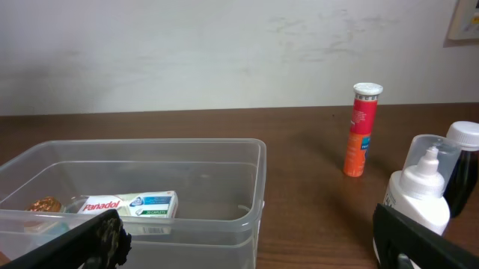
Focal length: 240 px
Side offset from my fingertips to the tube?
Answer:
16.9 centimetres right.
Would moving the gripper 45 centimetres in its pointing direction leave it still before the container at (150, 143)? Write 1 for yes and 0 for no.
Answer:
0
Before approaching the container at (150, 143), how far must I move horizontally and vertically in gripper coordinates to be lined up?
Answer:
11.5 centimetres left and 7.2 centimetres down.
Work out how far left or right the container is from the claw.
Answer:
11.5 centimetres left.
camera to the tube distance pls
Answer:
33.1 centimetres.
